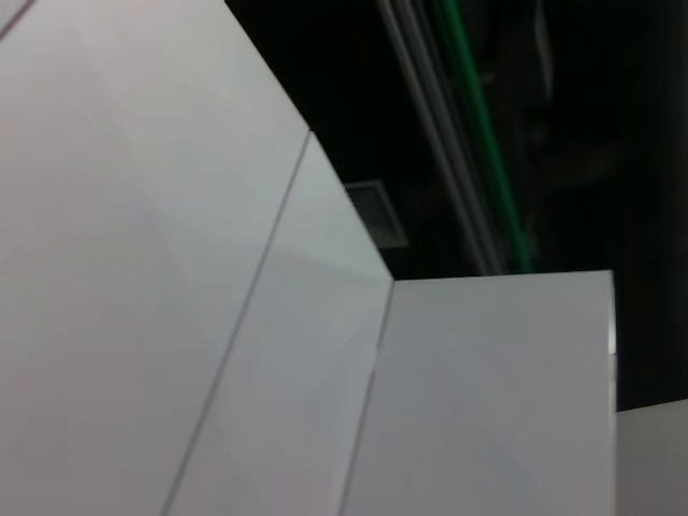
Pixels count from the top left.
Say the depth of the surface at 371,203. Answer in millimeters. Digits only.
2815
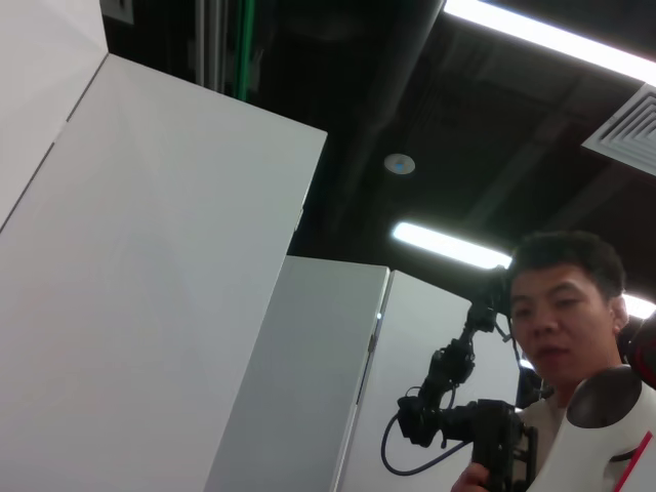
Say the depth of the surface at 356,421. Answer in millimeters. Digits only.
1348
